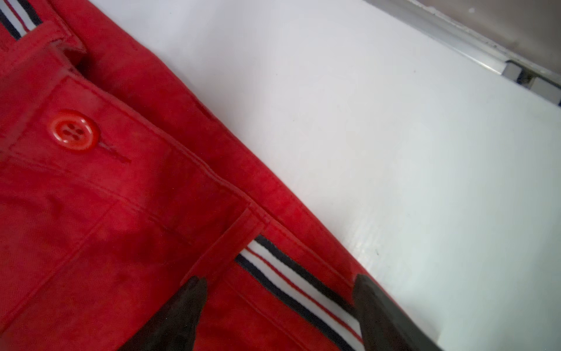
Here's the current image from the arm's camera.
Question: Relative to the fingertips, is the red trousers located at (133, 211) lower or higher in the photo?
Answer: In the photo, the red trousers located at (133, 211) appears higher than the fingertips.

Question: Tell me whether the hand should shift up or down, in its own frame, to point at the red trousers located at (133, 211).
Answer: You'd move up.

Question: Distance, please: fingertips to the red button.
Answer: 4.1 inches from the fingertips.

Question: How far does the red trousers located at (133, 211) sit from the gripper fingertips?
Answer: Roughly 3.0 inches.

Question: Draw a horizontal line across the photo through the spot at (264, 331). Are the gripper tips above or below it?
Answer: The gripper tips appear above the spot at (264, 331) in the photo.

